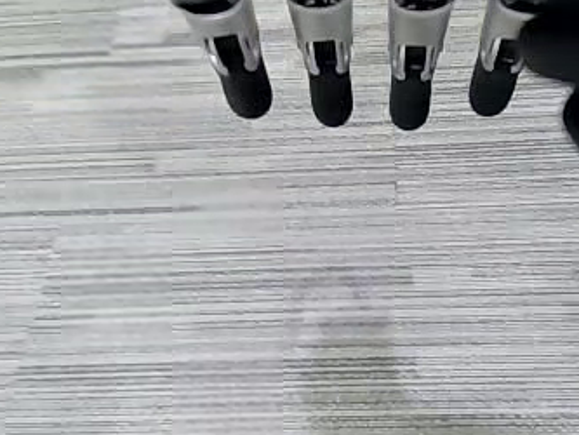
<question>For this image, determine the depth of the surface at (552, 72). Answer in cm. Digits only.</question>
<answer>5.9</answer>
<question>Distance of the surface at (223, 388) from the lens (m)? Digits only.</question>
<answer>0.643</answer>
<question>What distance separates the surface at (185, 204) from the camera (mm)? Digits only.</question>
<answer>783</answer>
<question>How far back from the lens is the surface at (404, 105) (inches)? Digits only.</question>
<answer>6.6</answer>
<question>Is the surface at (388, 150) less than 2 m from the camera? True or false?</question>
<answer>true</answer>
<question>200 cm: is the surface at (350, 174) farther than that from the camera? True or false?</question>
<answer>false</answer>
